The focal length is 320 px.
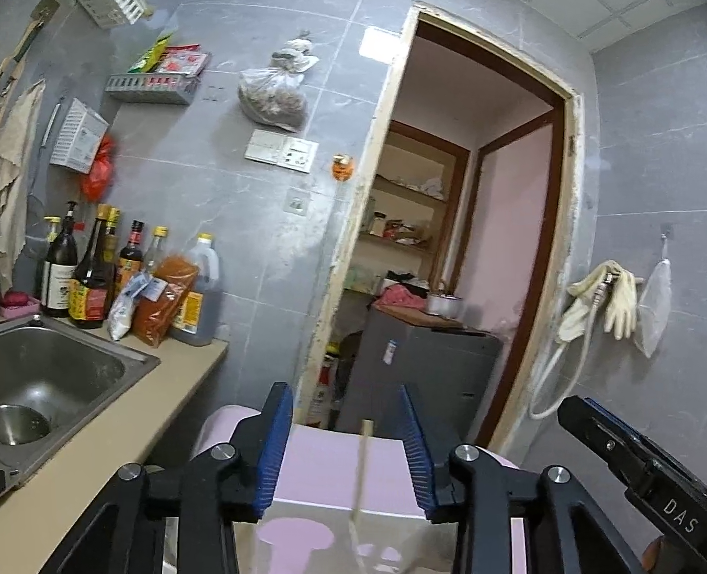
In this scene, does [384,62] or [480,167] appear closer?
[384,62]

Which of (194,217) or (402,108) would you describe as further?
(402,108)

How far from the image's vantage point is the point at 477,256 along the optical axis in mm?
1795

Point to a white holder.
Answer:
(289, 569)

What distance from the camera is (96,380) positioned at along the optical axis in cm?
44.7

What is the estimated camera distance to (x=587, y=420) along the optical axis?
120 millimetres

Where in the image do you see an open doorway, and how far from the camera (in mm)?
[444,250], 2094 mm

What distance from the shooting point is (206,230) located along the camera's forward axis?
72.4 cm

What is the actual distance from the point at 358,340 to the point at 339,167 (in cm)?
112.9

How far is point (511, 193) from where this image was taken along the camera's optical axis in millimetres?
1552

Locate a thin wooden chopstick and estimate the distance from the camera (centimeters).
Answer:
[360,473], 36.3 centimeters

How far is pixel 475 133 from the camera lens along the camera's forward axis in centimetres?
206.8

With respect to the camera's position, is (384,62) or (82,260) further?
(384,62)

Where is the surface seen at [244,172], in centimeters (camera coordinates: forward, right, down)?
(72.9, -26.5, -28.8)

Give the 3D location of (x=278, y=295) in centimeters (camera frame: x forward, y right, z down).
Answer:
(77.2, -18.3, 2.0)

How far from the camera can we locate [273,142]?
0.727m

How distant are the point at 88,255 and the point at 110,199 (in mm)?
263

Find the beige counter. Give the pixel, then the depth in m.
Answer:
[94, 459], 0.214 m

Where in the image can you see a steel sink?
(26,369)

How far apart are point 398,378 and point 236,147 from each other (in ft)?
3.251

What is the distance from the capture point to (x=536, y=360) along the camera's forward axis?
910 mm

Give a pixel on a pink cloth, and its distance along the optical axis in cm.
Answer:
(330, 464), 37.0 cm

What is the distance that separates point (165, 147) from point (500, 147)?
5.998ft
